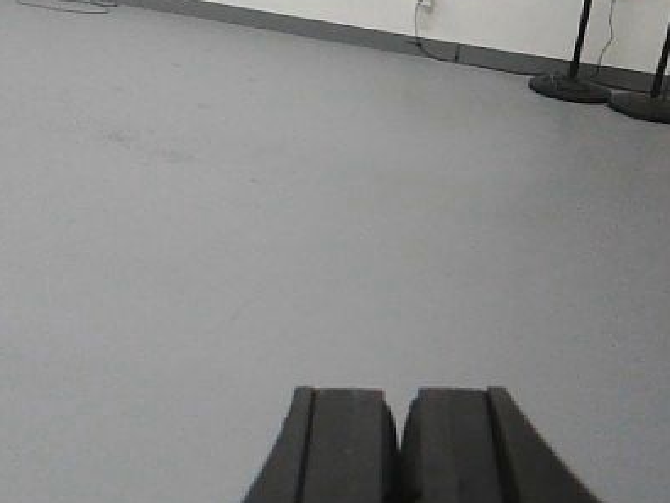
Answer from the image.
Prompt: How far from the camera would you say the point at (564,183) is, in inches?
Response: 110.8

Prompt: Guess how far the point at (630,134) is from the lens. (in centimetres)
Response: 341.3

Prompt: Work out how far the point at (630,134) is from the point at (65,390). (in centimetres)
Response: 261.4

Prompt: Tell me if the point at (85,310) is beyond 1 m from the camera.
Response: yes

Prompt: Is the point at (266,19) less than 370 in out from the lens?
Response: yes

